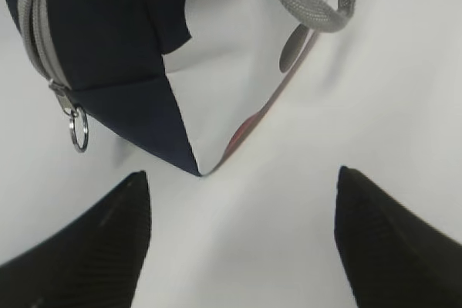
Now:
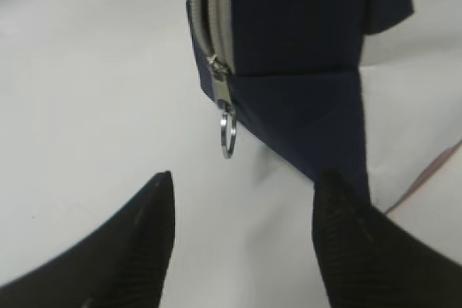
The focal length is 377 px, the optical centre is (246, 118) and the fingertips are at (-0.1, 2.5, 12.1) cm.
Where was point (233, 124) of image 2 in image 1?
[85, 124]
